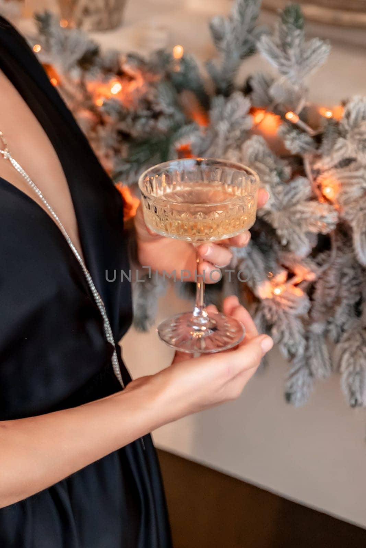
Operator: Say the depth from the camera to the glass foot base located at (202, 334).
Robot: Approximately 26.4 in.
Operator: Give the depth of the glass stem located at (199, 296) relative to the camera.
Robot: Approximately 26.6 in.
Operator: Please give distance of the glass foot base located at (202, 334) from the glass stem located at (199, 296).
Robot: Approximately 1.2 in.
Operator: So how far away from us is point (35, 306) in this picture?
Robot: Approximately 23.5 in.
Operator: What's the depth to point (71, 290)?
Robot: Approximately 24.6 in.
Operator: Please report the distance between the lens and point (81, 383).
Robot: Approximately 25.0 in.
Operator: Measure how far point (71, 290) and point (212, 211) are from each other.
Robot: Approximately 5.0 in.
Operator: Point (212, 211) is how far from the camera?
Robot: Approximately 23.2 in.
